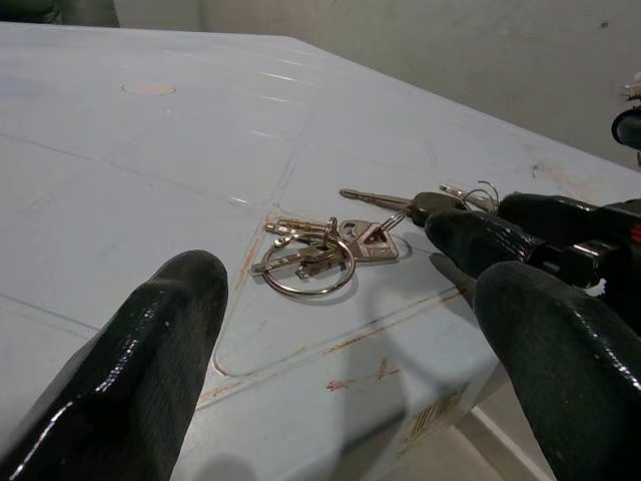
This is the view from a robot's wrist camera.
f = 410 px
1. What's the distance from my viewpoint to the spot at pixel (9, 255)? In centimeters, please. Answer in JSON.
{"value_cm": 16}
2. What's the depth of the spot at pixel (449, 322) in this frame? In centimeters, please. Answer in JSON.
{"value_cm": 16}
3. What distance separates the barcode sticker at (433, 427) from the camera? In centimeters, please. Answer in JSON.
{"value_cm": 15}
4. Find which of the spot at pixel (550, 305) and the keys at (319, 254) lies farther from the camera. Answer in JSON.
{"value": "keys at (319, 254)"}
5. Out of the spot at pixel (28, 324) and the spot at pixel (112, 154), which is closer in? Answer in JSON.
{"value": "spot at pixel (28, 324)"}
